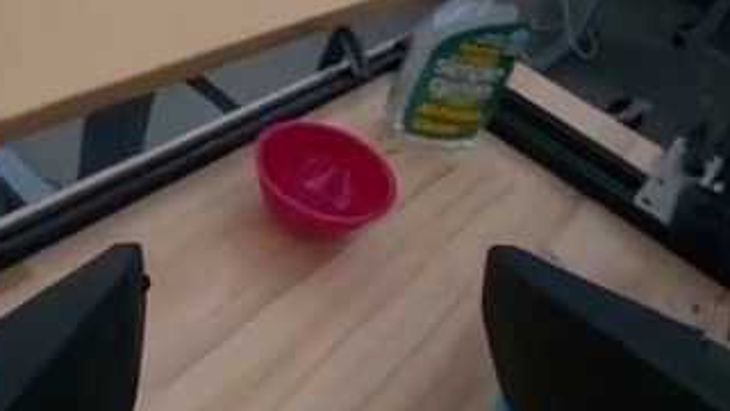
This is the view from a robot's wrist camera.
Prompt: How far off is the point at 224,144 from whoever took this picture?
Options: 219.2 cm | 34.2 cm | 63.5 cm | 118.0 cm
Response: 63.5 cm

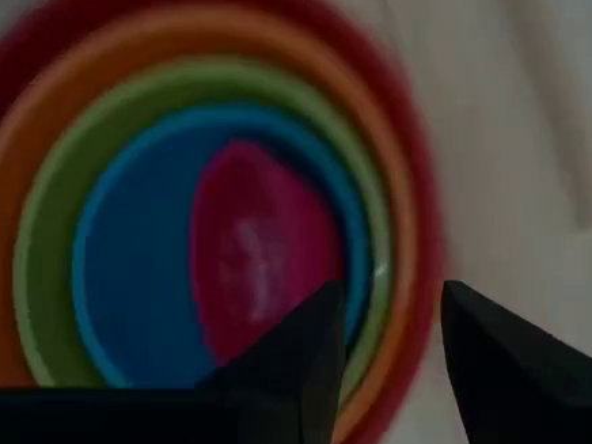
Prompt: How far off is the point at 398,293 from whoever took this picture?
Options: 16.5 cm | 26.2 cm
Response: 16.5 cm

